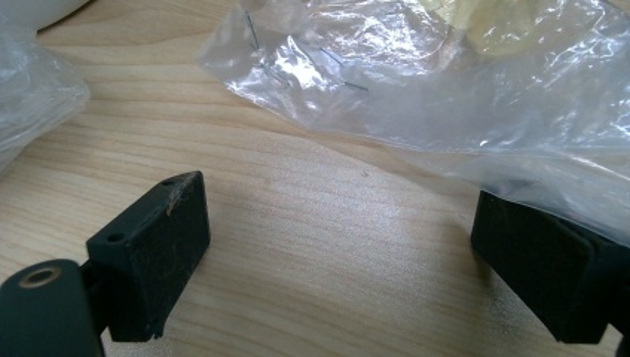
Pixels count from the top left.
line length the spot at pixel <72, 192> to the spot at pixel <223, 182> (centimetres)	5
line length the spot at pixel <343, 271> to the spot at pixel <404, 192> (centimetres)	3
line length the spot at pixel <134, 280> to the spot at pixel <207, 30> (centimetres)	12
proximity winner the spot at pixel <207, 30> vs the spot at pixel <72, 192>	spot at pixel <72, 192>
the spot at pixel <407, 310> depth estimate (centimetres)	9
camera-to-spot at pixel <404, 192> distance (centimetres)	11
